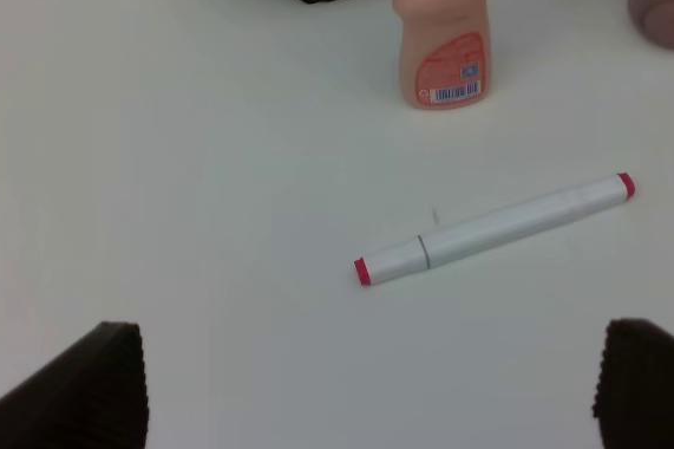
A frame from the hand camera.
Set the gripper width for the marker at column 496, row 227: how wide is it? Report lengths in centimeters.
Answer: approximately 1.7 centimeters
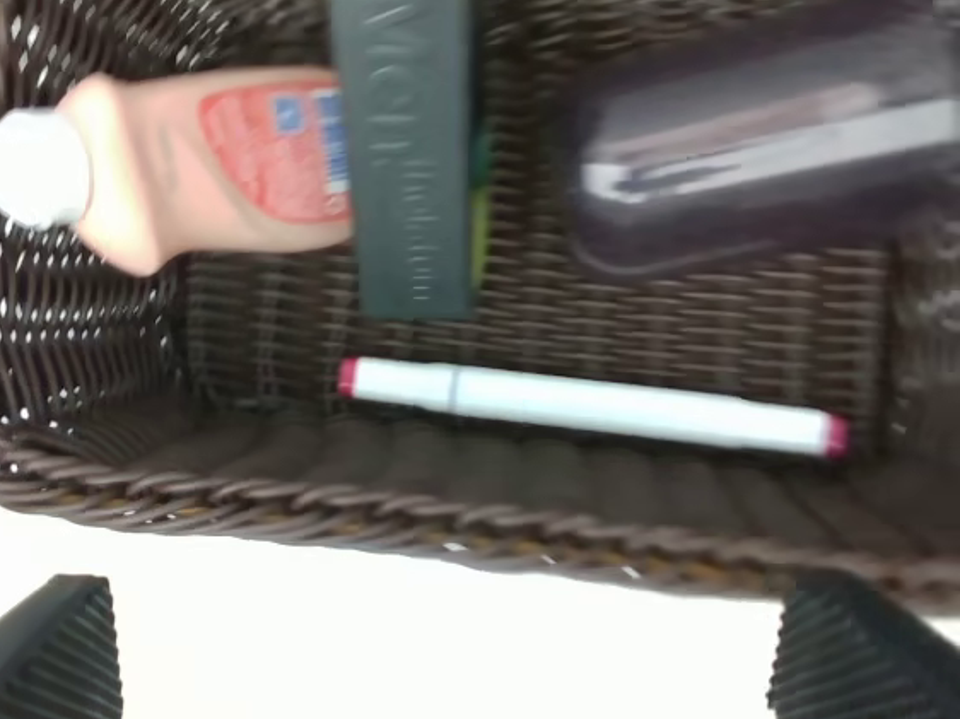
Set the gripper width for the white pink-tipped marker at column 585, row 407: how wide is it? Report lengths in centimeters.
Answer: approximately 1.5 centimeters
